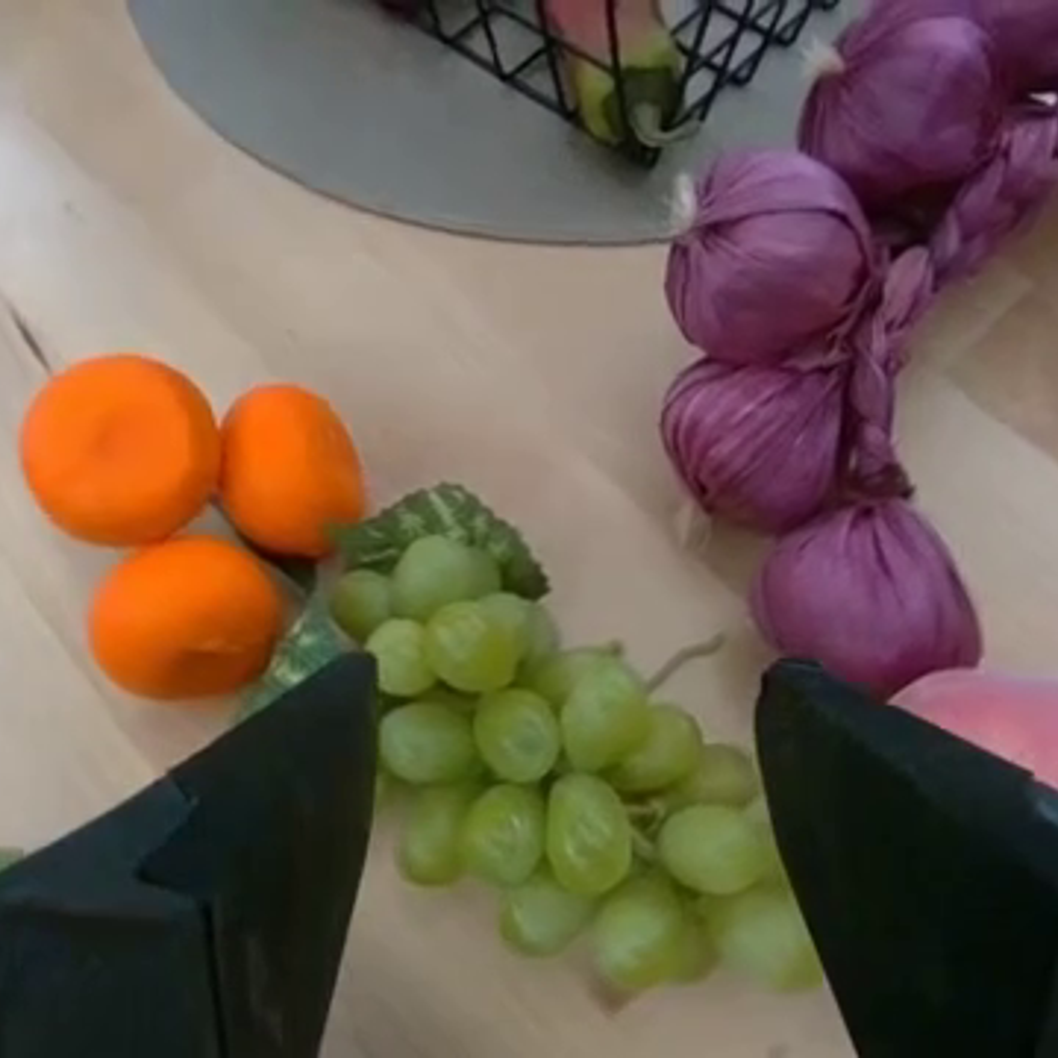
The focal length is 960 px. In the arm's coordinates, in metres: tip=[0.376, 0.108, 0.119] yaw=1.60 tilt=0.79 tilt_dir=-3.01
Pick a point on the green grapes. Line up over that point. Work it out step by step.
Green grapes: at (565, 792)
Going straight down, the gripper lands at: (598, 804)
Gap right in the picture ≈ -0.006 m
Gap up in the picture ≈ 0.002 m
Picture right, in the arm's axes = (cos(yaw), sin(yaw)) = (cos(1.60), sin(1.60)) = (-0.029, 1.000)
Picture up, in the arm's axes = (-sin(yaw), cos(yaw)) = (-1.000, -0.029)
Move = gap right × picture right + gap up × picture up = -0.006 × (-0.029, 1.000) + 0.002 × (-1.000, -0.029) = (-0.002, -0.006) m
Target = tip + move = (0.376, 0.108) + (-0.002, -0.006) = (0.374, 0.102) m
Length of the move = √((-0.002)² + (-0.006)²) = 0.006 m
Lined up before moving (within 0.02 m)? 0.006 < 0.02, so yes
